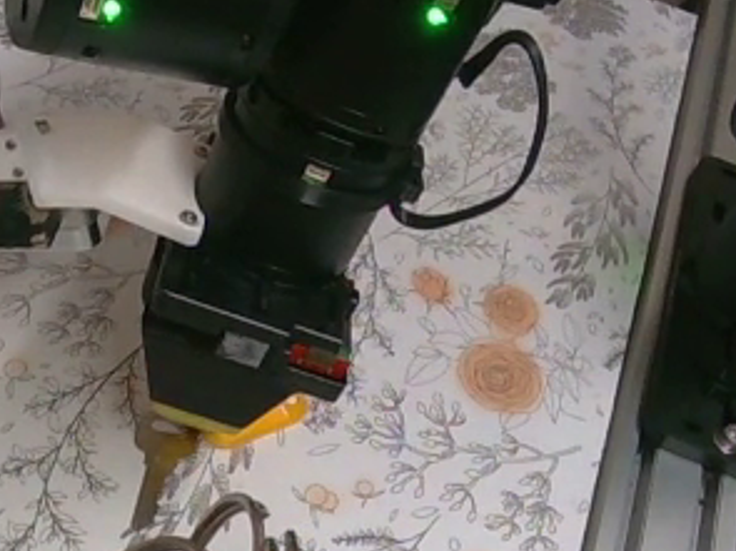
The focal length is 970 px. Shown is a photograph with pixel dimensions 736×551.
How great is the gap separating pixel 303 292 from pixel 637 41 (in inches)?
16.20

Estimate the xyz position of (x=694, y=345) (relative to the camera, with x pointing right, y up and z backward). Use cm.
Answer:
(15.1, -3.4, -46.8)

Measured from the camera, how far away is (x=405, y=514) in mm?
384

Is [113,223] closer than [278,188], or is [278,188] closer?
[278,188]

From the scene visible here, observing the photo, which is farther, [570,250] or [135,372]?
[570,250]

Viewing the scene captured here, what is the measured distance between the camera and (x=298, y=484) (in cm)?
38.1

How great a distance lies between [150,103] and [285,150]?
0.846 ft

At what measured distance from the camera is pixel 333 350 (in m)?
0.301

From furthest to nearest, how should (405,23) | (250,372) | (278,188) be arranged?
(250,372) → (278,188) → (405,23)

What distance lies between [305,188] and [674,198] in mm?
329

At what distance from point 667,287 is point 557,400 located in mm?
103

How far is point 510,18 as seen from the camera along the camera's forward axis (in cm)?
62.6

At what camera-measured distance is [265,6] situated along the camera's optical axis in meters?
0.237

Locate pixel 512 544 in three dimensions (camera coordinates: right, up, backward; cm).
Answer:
(5.7, -10.8, -38.7)

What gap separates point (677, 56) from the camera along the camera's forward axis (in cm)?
63.9

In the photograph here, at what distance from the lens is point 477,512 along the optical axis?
39.3cm

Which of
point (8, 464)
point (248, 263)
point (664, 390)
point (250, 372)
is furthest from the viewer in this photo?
point (664, 390)

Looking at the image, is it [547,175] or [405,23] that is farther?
[547,175]

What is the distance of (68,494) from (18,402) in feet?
0.152

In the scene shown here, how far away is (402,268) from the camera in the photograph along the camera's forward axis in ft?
1.542

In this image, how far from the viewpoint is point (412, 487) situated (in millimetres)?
393

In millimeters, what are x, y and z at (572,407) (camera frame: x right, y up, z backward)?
(90, -60, -439)

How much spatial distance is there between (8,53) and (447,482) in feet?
1.043
